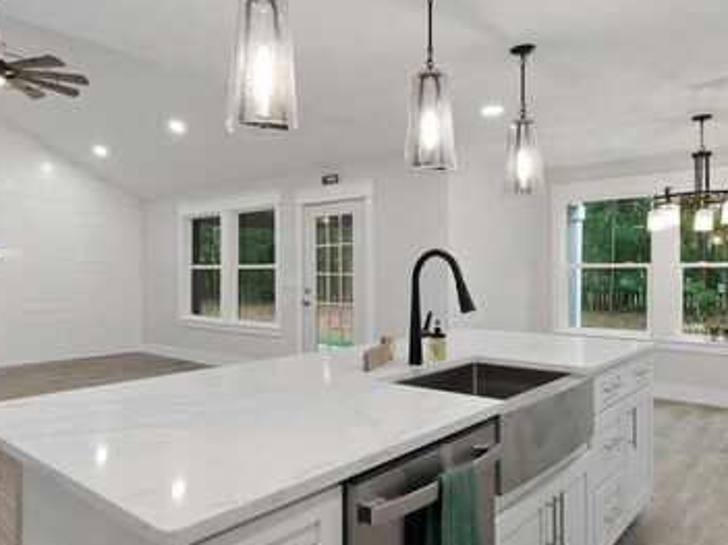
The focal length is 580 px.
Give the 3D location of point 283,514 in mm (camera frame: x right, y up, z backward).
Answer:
(-149, -434, -1021)

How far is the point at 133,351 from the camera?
846 cm

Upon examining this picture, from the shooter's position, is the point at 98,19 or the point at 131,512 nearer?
the point at 131,512

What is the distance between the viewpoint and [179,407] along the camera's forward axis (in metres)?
1.54

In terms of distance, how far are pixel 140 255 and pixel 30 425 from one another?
775 centimetres

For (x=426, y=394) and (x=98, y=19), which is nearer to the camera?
(x=426, y=394)

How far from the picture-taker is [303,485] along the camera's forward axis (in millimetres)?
1027

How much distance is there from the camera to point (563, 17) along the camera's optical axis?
2679mm

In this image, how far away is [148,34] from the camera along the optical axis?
2.71 metres

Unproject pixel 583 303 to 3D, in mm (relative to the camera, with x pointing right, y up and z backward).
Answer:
(2319, -336, -6489)

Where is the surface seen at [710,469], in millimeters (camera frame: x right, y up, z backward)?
(2143, -1237, -3871)

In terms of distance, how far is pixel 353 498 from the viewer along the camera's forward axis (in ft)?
3.80

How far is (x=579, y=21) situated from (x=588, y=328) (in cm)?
429

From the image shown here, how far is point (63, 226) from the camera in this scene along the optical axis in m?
7.64

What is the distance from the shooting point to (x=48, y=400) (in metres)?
1.53

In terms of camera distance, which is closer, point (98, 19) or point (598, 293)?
point (98, 19)

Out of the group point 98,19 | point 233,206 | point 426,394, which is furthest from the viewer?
point 233,206

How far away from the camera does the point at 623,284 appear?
245 inches

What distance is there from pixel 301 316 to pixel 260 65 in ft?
17.1

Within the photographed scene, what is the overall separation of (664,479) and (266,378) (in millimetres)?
2855

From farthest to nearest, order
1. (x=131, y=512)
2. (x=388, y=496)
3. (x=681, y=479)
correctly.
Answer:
1. (x=681, y=479)
2. (x=388, y=496)
3. (x=131, y=512)

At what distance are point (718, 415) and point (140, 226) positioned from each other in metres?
7.47

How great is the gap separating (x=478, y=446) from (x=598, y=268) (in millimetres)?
5293
